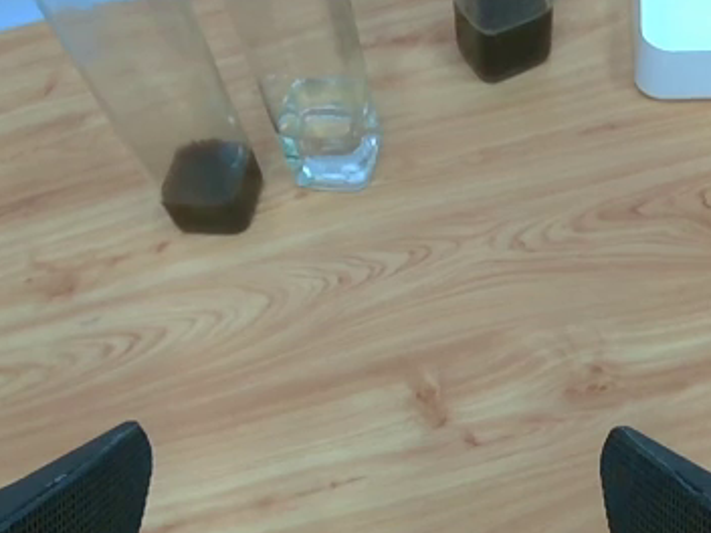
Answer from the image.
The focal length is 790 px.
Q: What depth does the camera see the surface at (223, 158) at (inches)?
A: 19.0 in
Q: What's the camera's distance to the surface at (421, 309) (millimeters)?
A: 461 mm
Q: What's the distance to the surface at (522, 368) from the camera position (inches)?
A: 16.9 in
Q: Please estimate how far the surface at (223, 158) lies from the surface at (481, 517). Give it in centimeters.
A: 25.6 cm
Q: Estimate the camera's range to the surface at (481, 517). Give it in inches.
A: 15.2 in
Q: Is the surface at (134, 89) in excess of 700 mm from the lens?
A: no
